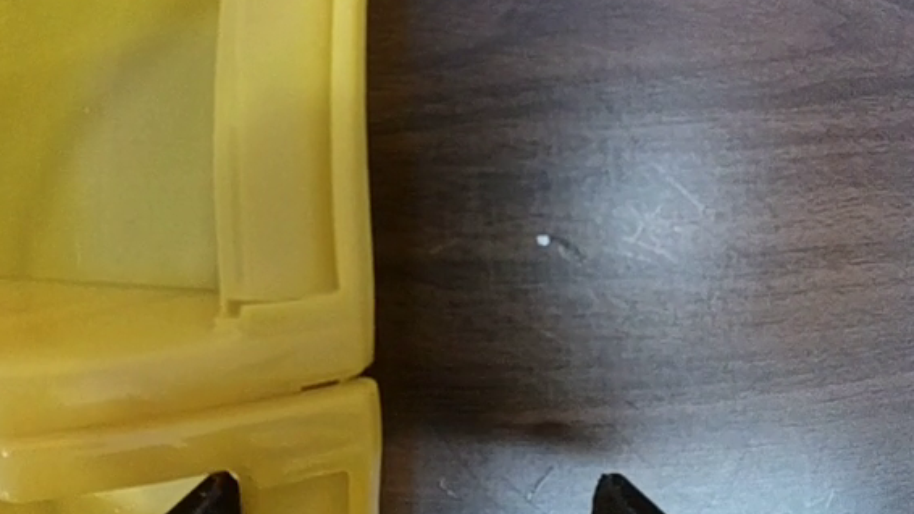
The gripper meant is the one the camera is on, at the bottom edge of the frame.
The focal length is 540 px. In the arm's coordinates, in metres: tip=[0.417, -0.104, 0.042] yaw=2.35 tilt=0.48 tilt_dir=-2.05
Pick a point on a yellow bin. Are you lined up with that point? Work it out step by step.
Yellow bin: pixel (126, 183)
Where the gripper would land: (437, 449)
Offset right in the picture: about -0.086 m
Offset up in the picture: about 0.067 m
Picture right, in the arm's axes = (cos(yaw), sin(yaw)) = (cos(2.35), sin(2.35)) = (-0.703, 0.711)
Picture up, in the arm's axes = (-sin(yaw), cos(yaw)) = (-0.711, -0.703)
Move = offset right * picture right + offset up * picture up = -0.086 * (-0.703, 0.711) + 0.067 * (-0.711, -0.703) = (0.013, -0.108) m
Target = tip + move = (0.417, -0.104) + (0.013, -0.108) = (0.430, -0.212) m
Distance to move = sqrt(0.013^2 + (-0.108)^2) = 0.109 m
Lined up (within 0.02 m)? 0.109 >= 0.02, so no
